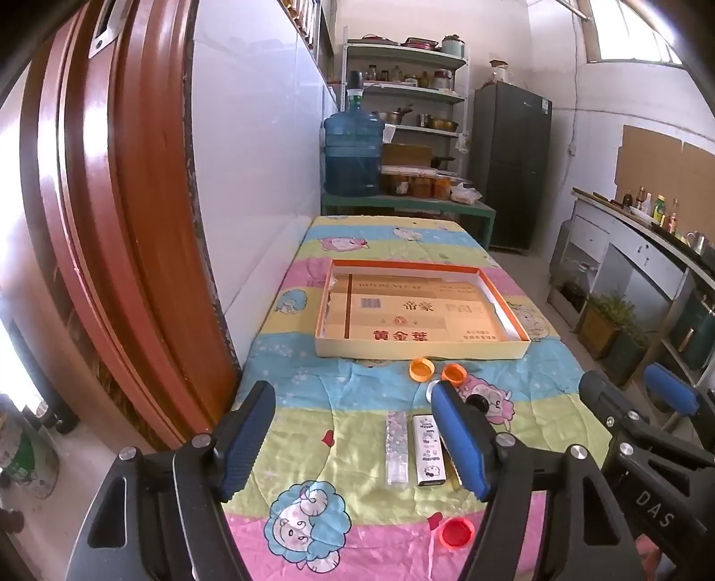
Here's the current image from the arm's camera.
From where the picture was taken, the point at column 358, row 349 is about 0.34m away.
Compared with the point at column 389, row 157, the point at column 459, row 221 is farther from the lens by 1.25m.
The distance between the lens and the point at column 380, row 149 is 1.06m.
In this image, the depth of the point at column 587, row 321 is roughly 1.07m.
The depth of the point at column 303, row 469 is 0.22m.
